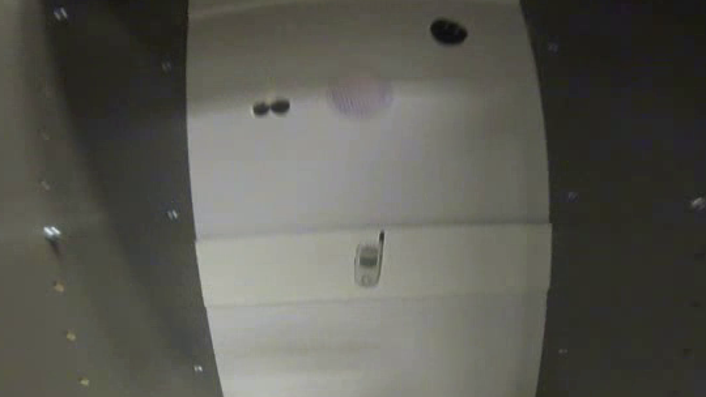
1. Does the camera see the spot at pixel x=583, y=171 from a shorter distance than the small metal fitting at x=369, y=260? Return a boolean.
True
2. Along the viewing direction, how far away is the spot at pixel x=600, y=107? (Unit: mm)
284 mm
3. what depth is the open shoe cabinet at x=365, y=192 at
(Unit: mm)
398 mm
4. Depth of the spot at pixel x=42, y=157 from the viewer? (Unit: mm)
190 mm
